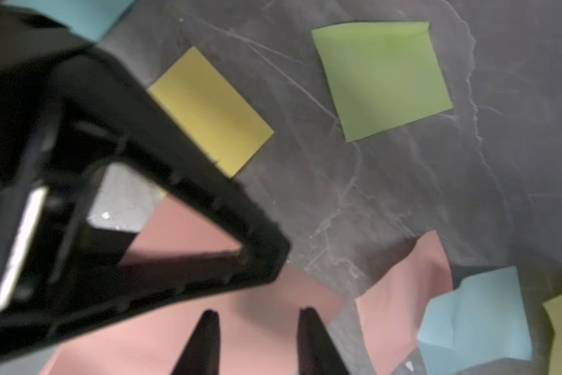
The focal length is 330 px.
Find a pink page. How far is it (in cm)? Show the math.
Location: (391, 305)
Endpoints: (365, 344), (448, 264)
Span in the image = √((448 − 365)² + (344 − 264)²) = 115 px
Physical span ≈ 7.1 cm
Depth = focal length × physical span ÷ span in the image = 330 × 7.1 ÷ 115 = 20.4 cm
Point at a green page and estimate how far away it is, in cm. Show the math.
Location: (381, 64)
Endpoints: (329, 86), (434, 53)
Span in the image = √((434 − 329)² + (86 − 53)²) = 110 px
Physical span ≈ 7.3 cm
Depth = focal length × physical span ÷ span in the image = 330 × 7.3 ÷ 110 = 21.9 cm
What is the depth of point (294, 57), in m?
0.222
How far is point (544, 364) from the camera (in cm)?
20.6
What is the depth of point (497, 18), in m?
0.222
